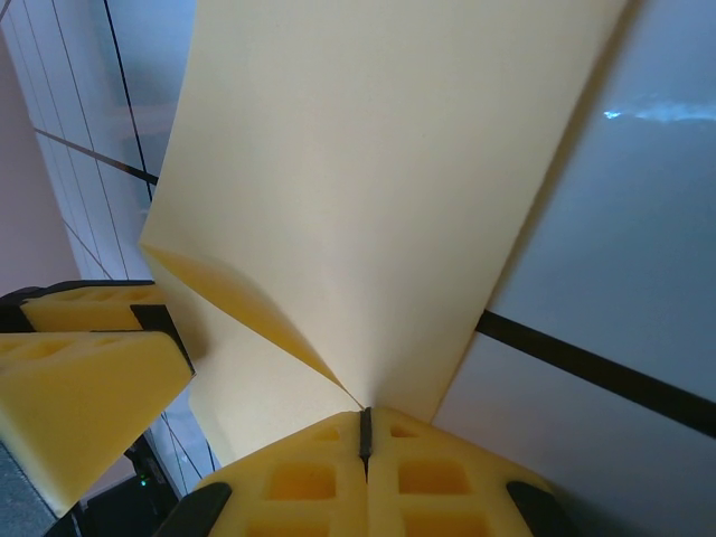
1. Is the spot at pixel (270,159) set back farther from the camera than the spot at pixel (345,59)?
Yes.
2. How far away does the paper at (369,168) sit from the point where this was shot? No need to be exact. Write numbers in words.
Seven centimetres.
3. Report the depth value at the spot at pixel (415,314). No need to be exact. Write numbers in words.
Eight centimetres.
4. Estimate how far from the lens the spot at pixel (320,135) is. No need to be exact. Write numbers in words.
Eight centimetres.
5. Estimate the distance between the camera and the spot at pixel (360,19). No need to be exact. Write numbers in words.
Seven centimetres.
